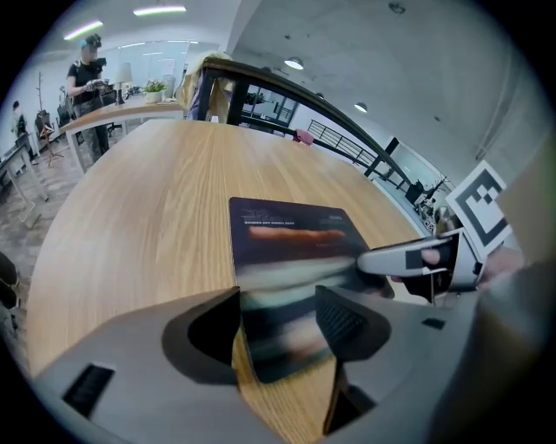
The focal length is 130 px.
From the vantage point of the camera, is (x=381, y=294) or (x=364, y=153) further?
(x=364, y=153)

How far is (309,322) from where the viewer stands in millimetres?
100

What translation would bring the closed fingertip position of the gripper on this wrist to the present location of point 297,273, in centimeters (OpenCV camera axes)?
(1.2, 0.1, 2.0)

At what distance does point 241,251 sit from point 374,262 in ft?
0.472

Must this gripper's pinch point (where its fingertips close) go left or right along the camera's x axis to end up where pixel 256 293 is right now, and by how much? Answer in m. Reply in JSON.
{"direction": "left", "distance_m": 0.026}

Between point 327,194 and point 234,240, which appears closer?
point 234,240

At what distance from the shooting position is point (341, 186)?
1.267ft

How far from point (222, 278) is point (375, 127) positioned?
21.536 ft

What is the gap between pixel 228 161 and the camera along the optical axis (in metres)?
0.231

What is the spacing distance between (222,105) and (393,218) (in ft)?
2.982

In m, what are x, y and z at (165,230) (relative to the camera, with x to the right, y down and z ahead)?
(-0.112, 0.008, 0.106)

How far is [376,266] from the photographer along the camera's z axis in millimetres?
119

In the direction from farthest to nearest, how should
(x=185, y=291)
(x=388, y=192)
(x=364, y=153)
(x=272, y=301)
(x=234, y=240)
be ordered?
1. (x=364, y=153)
2. (x=388, y=192)
3. (x=234, y=240)
4. (x=272, y=301)
5. (x=185, y=291)

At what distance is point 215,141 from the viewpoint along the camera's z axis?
0.277 metres

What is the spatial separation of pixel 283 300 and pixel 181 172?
0.726ft

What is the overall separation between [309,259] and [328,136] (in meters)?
7.011

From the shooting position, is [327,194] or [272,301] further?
[327,194]

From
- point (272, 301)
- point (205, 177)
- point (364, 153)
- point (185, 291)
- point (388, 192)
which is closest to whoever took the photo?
point (185, 291)

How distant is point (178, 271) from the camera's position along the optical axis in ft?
0.294

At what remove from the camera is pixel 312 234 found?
17.9 centimetres

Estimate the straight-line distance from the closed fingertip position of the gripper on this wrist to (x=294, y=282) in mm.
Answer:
17

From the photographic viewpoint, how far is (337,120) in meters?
0.638

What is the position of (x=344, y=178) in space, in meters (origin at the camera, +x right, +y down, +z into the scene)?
(0.263, -0.175, 0.471)

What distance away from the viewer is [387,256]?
108 millimetres

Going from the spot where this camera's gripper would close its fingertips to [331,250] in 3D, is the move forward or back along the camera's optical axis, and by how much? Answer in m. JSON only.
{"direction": "forward", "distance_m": 0.063}

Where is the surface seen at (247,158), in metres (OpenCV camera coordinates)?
(-0.069, -0.142, 0.268)

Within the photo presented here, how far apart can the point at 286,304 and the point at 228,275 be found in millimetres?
58
